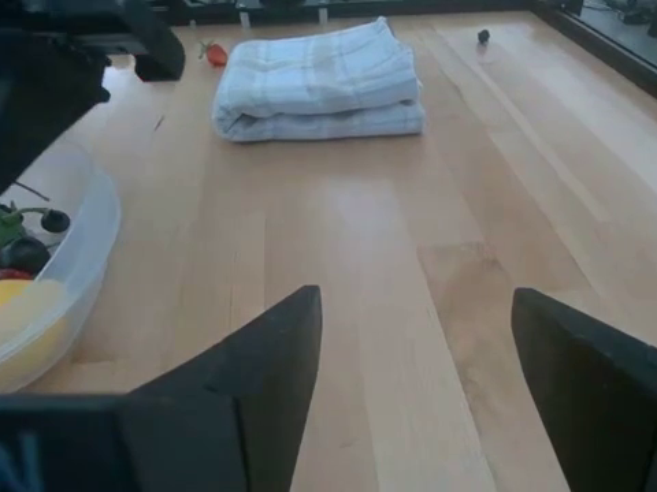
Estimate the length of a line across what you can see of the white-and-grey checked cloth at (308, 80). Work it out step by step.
Physical size ≈ 16.1 cm
Edges: (219, 86), (415, 74)
Apparent size = √((415 − 219)² + (86 − 74)²) = 196 px
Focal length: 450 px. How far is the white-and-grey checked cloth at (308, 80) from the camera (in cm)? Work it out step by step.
Distance from the camera = focal length × physical size / apparent size = 450 × 16.1 / 196 = 37.0 cm
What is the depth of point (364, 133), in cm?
37.0
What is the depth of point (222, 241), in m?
0.282
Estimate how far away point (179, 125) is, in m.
0.393
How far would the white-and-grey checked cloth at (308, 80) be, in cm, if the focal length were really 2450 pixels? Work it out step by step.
Distance from the camera = focal length × physical size / apparent size = 2450 × 16.1 / 196 = 201.2 cm
